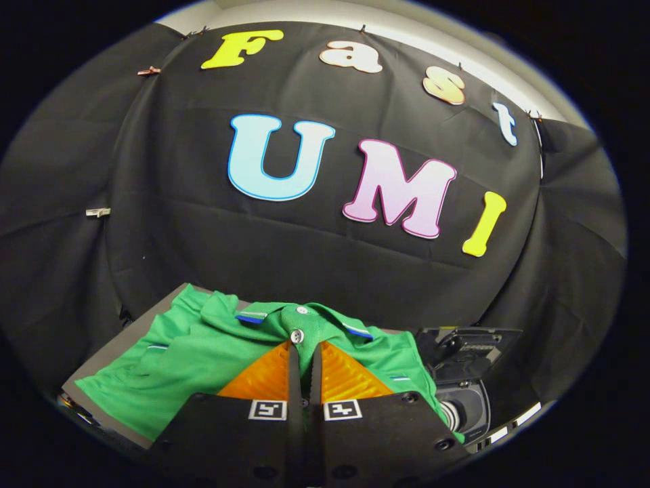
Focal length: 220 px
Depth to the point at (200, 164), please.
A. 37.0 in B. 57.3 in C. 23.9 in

C. 23.9 in

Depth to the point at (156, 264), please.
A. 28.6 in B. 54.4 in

A. 28.6 in

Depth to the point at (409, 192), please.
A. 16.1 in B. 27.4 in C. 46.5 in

B. 27.4 in

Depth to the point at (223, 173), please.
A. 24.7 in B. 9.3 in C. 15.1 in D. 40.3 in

A. 24.7 in

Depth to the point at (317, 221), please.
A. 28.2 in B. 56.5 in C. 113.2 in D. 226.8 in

A. 28.2 in

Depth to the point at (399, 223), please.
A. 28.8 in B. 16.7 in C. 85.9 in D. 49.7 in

A. 28.8 in

